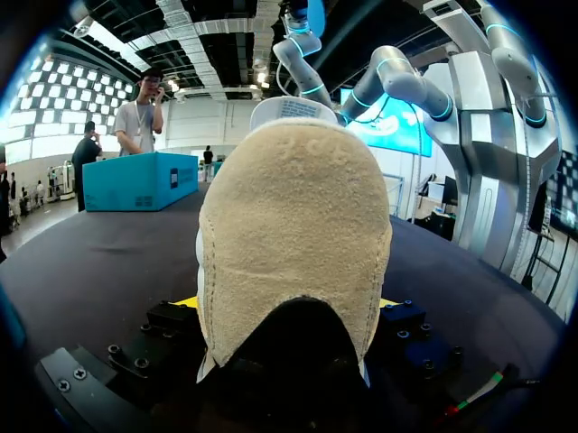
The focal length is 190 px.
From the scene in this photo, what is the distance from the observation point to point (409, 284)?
0.572 feet

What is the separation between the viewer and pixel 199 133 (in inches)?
226.53

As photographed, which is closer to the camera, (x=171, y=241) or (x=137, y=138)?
(x=171, y=241)

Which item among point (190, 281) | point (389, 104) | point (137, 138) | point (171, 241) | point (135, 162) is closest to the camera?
point (190, 281)

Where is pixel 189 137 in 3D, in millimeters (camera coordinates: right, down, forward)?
(-3487, -2962, 5684)

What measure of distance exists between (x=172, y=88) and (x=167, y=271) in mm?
7343

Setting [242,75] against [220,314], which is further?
[242,75]

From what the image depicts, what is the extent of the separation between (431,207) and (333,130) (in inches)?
116.97

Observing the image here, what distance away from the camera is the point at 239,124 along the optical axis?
6.110 metres

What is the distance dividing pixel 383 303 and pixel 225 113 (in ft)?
24.047

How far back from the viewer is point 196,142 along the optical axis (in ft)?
19.048

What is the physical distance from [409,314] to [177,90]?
7.566m

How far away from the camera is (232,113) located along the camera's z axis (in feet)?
19.413

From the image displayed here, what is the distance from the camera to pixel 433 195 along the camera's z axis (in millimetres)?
2228

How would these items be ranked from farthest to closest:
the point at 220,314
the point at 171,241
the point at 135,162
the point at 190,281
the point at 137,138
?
the point at 137,138, the point at 135,162, the point at 171,241, the point at 190,281, the point at 220,314

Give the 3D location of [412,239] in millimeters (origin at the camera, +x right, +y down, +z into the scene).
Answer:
(248, 37, 320)

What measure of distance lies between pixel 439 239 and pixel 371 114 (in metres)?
1.797

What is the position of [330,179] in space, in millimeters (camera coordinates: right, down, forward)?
(13, -12, 55)

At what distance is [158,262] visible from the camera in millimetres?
182

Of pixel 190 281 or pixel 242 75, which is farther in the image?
pixel 242 75

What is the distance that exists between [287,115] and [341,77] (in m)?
6.389

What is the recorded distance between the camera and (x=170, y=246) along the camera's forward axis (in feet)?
0.727

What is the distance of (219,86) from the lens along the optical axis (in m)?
4.631
